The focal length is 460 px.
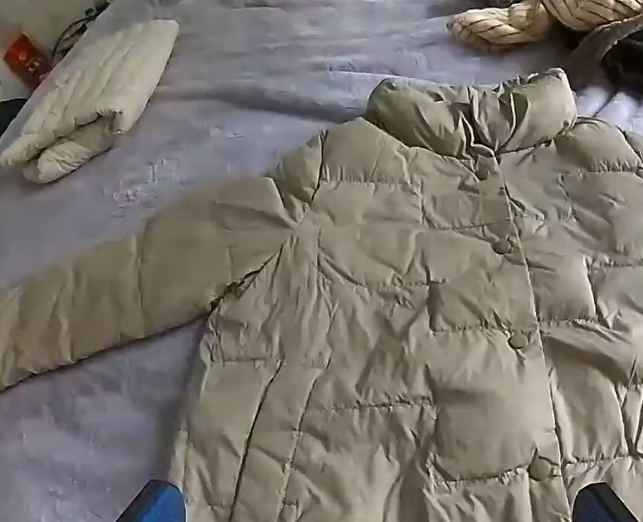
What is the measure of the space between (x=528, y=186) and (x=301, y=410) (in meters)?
0.317

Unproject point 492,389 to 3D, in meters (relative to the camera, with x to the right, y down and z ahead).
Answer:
(0.117, 0.087, 0.297)

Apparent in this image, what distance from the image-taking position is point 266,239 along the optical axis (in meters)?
0.440

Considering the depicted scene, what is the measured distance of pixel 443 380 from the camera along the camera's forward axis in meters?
0.311

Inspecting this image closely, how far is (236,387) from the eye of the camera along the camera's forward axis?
345mm

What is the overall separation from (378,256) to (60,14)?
1.903 metres

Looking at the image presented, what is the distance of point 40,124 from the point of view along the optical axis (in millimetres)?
661

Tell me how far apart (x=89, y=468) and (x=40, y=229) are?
1.307 ft

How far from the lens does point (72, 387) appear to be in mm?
401

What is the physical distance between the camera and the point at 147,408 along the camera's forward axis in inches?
14.75

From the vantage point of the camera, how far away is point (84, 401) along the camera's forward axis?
1.279ft

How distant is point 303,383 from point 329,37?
0.660m

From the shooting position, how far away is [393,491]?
0.875 ft

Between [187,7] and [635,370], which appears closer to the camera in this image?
[635,370]

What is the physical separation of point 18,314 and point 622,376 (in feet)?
1.969

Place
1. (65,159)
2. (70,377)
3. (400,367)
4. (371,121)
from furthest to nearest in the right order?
(65,159)
(371,121)
(70,377)
(400,367)

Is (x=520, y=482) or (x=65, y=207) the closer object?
(x=520, y=482)

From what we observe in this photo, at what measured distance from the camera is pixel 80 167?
2.192ft

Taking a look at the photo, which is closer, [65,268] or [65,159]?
[65,268]

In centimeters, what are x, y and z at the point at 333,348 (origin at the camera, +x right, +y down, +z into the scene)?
(0.9, 6.8, 36.1)

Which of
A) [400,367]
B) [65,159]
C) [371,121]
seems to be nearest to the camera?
[400,367]

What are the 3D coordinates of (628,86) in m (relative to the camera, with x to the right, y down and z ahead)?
(0.422, -0.276, 0.535)

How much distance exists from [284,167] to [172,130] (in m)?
0.274
